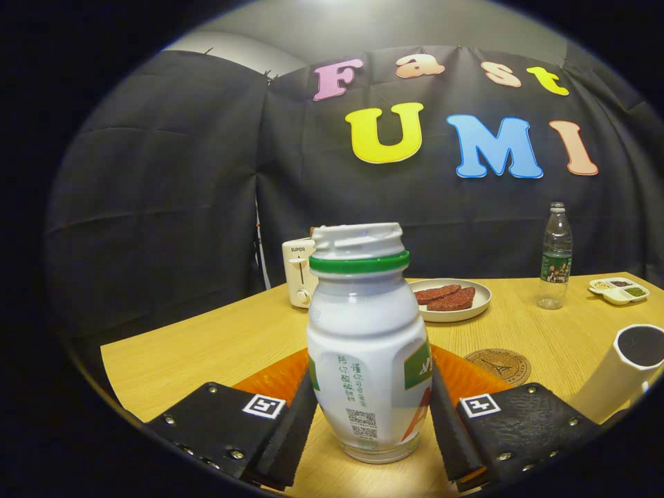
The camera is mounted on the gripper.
[request] If I drew a straight line from the toaster @ (299, 271) to the surface at (208, 275), how long would it be in centimetres?
[reply] 57.6 cm
[request] The toaster @ (299, 271) or the orange mat @ (274, 379): which one is farther away from the camera?
[reply] The toaster
[request] Where along the depth axis is the surface at (242, 221), counting from the camera in centimetres?
[reply] 92.2 cm
[request] Find the depth of the surface at (208, 275). Report lengths in centimetres.
[reply] 81.2 cm
[request] Which is the closer of the two, the surface at (561, 183) or the surface at (349, 285)?
[reply] The surface at (349, 285)
